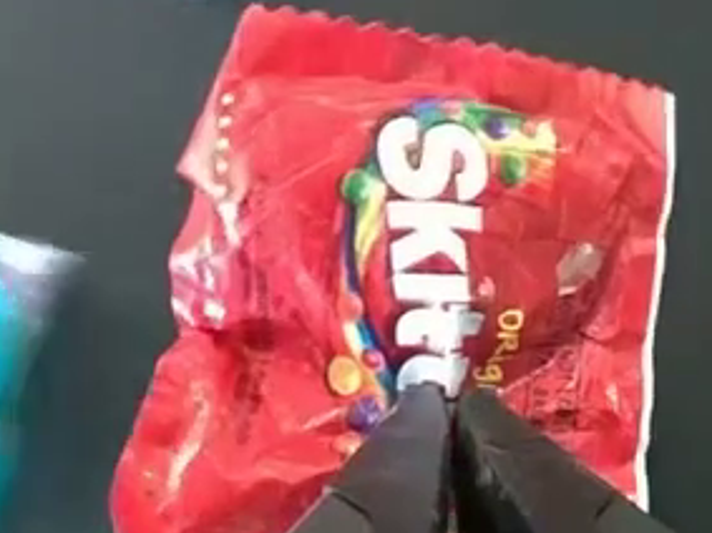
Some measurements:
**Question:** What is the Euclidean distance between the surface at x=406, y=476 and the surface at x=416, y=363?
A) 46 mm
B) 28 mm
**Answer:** B) 28 mm

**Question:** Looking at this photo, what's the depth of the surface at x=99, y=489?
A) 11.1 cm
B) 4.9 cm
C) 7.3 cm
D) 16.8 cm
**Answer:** A) 11.1 cm

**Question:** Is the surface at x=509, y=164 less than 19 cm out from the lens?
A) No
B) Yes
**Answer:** B) Yes

